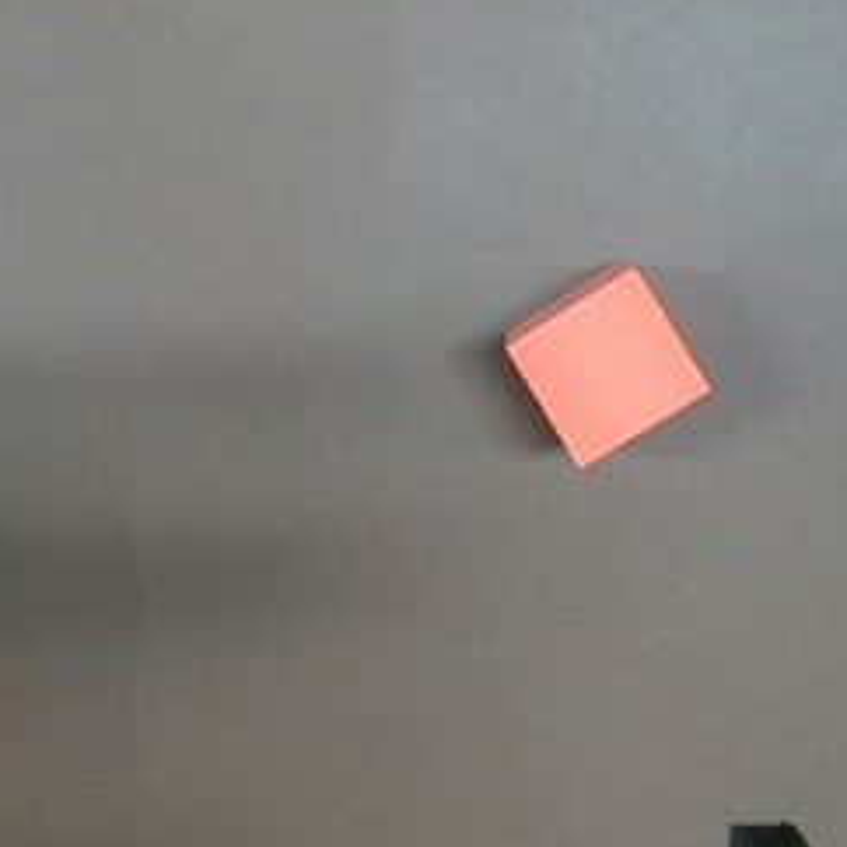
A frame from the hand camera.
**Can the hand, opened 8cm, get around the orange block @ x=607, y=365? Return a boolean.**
True

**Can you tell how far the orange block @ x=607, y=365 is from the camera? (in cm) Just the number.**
55.0

